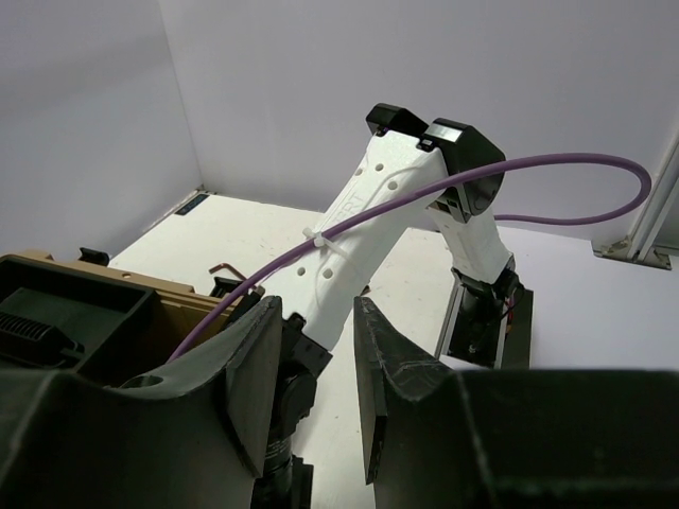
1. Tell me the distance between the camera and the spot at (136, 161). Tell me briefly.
Estimated at 37.5 inches.
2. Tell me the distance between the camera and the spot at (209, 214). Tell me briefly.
Estimated at 40.2 inches.
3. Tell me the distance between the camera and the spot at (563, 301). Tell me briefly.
Estimated at 28.5 inches.
